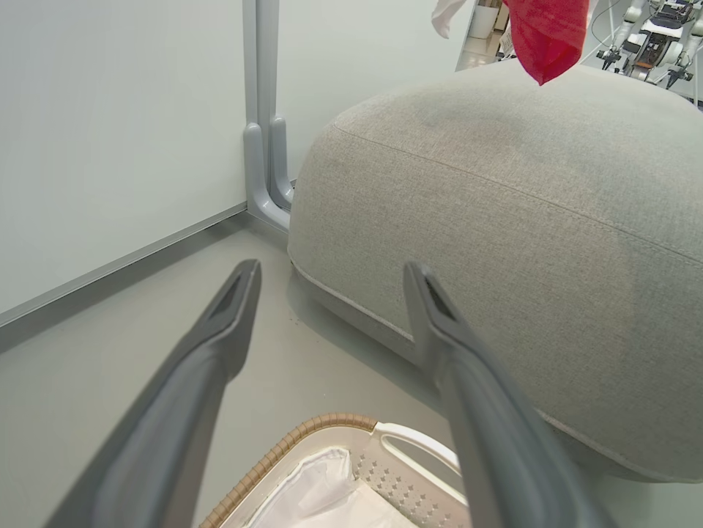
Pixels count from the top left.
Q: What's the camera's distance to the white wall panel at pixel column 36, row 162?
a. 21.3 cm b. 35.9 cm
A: b. 35.9 cm
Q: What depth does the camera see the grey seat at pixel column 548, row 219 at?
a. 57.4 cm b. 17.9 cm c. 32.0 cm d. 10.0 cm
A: c. 32.0 cm
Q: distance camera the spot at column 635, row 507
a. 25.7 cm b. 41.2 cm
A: b. 41.2 cm
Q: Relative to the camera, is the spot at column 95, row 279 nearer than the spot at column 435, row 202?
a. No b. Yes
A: a. No
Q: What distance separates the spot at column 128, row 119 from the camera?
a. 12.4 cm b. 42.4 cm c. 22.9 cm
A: b. 42.4 cm
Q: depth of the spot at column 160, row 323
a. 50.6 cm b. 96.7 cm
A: a. 50.6 cm
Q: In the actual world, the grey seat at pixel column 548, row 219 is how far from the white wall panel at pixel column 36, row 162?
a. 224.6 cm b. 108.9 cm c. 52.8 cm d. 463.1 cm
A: c. 52.8 cm
